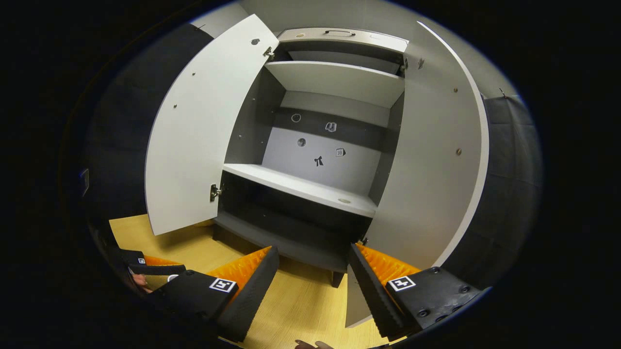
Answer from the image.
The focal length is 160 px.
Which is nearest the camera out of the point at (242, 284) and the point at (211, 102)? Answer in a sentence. Of the two, the point at (242, 284) and the point at (211, 102), the one nearest the camera is the point at (242, 284).
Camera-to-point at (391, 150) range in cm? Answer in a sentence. The depth of the point at (391, 150) is 41.9 cm.
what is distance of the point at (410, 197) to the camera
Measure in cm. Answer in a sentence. The estimated depth of the point at (410, 197) from the camera is 22.6 cm.
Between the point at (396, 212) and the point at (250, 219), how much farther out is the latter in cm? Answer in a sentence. Relative to the point at (396, 212), the point at (250, 219) is further back by 29.1 cm.
